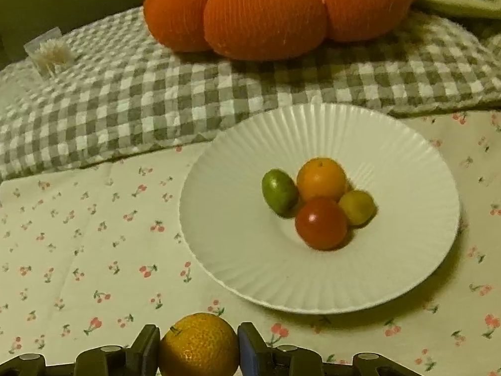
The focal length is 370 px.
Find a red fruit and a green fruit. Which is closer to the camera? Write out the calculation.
Red fruit: at (322, 225), depth ≈ 25.4 cm
Green fruit: at (280, 194), depth ≈ 28.2 cm
Compare the depths: 25.4 < 28.2
Closer to the camera: red fruit
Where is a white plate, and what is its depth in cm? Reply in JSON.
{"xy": [252, 250], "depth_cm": 26.7}
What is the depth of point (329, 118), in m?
0.312
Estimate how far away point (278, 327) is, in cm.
24.7
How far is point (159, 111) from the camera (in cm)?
40.2
